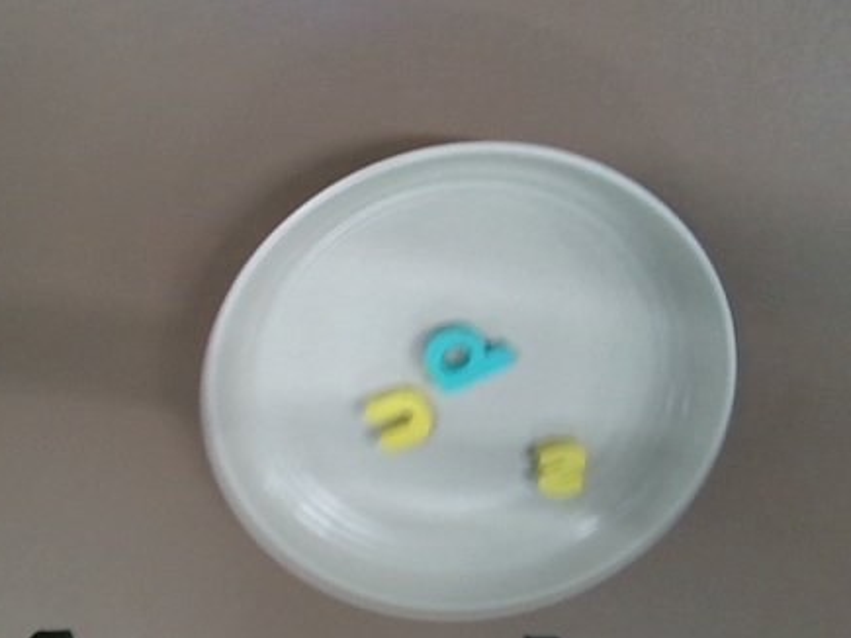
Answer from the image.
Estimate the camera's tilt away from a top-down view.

Around 22 deg

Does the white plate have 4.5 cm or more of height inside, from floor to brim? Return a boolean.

False

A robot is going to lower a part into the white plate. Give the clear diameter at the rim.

Around 19.1 cm

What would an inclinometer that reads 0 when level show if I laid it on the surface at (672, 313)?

Around 34 deg

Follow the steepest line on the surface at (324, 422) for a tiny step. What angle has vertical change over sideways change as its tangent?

Around 5 deg

